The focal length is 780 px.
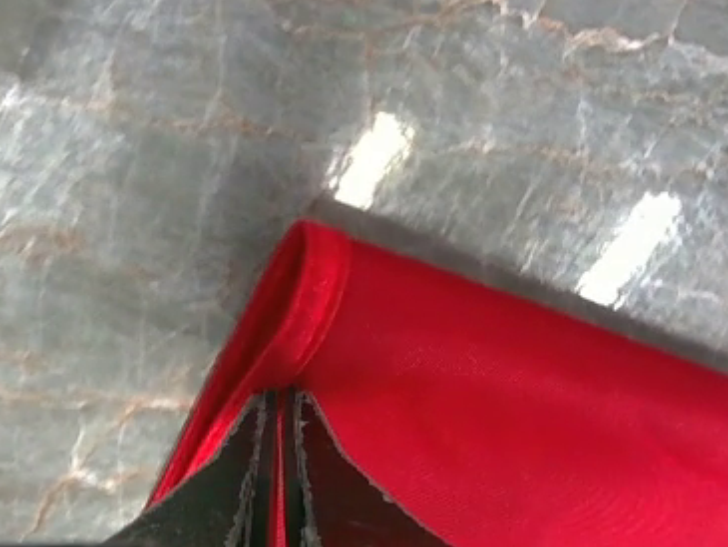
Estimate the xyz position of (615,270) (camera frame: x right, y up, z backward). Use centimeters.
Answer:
(5.0, 0.0, -16.2)

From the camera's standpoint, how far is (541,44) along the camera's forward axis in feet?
0.455

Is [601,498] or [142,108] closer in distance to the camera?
[142,108]

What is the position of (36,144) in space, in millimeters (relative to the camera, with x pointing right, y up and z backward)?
(-56, 22, -130)

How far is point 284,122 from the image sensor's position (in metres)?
0.136

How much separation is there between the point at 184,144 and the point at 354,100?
0.030 meters

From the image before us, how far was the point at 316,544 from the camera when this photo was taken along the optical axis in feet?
0.258

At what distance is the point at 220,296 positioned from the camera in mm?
149

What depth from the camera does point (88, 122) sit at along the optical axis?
0.130m

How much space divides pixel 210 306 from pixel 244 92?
0.136ft

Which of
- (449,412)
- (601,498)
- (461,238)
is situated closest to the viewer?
(461,238)

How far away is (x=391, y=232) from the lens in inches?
5.87

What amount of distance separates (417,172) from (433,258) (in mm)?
18

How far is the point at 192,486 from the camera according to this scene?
0.095 meters

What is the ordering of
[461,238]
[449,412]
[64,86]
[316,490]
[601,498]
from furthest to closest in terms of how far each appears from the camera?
1. [601,498]
2. [449,412]
3. [461,238]
4. [64,86]
5. [316,490]

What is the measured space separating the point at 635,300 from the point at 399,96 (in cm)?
6.7

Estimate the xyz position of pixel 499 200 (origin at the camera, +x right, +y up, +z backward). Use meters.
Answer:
(0.025, 0.013, -0.150)

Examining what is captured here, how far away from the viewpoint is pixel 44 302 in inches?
5.62

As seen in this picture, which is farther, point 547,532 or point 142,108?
point 547,532

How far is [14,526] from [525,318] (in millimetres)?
120

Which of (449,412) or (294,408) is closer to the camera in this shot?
(294,408)

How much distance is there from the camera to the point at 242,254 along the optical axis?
14.6cm
